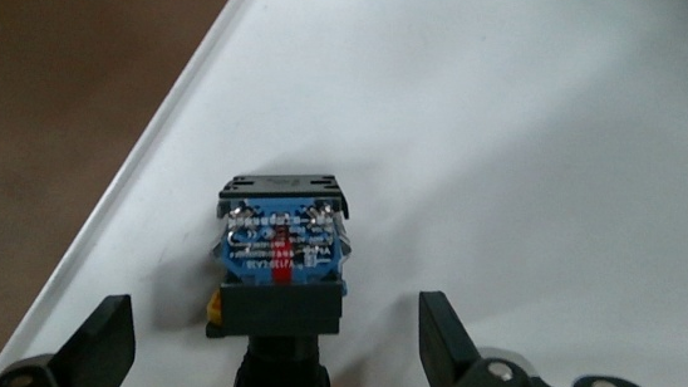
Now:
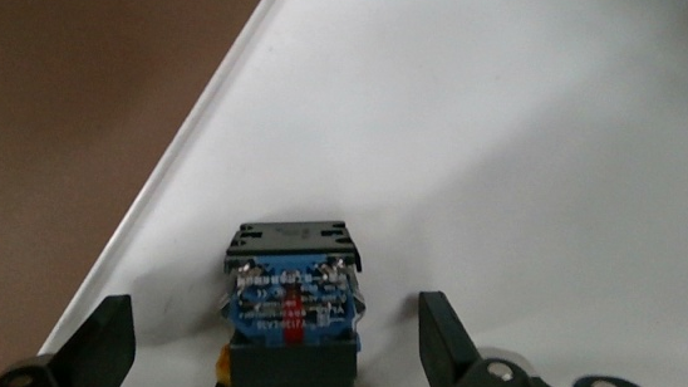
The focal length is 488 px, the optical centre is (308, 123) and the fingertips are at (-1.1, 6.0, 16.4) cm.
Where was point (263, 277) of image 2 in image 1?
[253, 219]
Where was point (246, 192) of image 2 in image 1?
[239, 146]
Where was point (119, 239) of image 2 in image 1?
[117, 188]
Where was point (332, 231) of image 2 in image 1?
[321, 181]
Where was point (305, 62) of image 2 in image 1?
[299, 20]
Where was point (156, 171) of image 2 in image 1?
[151, 125]
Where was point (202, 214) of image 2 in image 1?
[197, 166]
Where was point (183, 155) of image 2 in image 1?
[179, 109]
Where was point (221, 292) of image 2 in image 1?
[214, 238]
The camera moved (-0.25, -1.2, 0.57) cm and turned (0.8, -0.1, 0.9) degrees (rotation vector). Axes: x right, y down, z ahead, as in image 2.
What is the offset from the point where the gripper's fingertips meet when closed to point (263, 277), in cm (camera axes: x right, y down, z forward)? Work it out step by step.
Match in image 1: (253, 219)
Lens distortion: small
Corrected for the turn = (253, 219) rotated by (-0.8, 0.1, -0.9) degrees = (255, 227)
Disparity in y = 227 - 277 = -50 px
Pixels from centre = 227 - 123 = 104 px
Depth = (focal length * move down - pixels from centre * move ahead) / disparity = (488 * (-1.2) - 104 * 0.57) / (-50) = (-585.6 - 59.28) / (-50) = -644.88 / (-50) = 12.9 cm
Right of the camera = (x - centre x) * depth / focal length = (263 - 308) * 12.9 / 488 = -1.2 cm
Down from the camera = (y - centre y) * depth / focal length = (277 - 123) * 12.9 / 488 = 4.1 cm
From the fingertips = (right, down, depth) - fingertips = (-1.2, 4.1, 12.9) - (-1.1, 6.0, 16.4) = (-0.1, -1.9, -3.5) cm
Between the fingers? no
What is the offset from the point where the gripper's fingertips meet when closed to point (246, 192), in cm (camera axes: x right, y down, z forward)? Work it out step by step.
Match in image 1: (239, 146)
Lens distortion: small
Corrected for the turn = (239, 146) rotated by (-0.8, 0.1, -0.9) degrees = (240, 154)
Disparity in y = 154 - 192 = -38 px
Pixels from centre = 154 - 123 = 31 px
Depth = (focal length * move down - pixels from centre * move ahead) / disparity = (488 * (-1.2) - 31 * 0.57) / (-38) = (-585.6 - 17.67) / (-38) = -603.27 / (-38) = 15.9 cm
Right of the camera = (x - centre x) * depth / focal length = (246 - 308) * 15.9 / 488 = -2.0 cm
Down from the camera = (y - centre y) * depth / focal length = (192 - 123) * 15.9 / 488 = 2.2 cm
From the fingertips = (right, down, depth) - fingertips = (-2.0, 2.2, 15.9) - (-1.1, 6.0, 16.4) = (-0.9, -3.8, -0.5) cm
Between the fingers? no
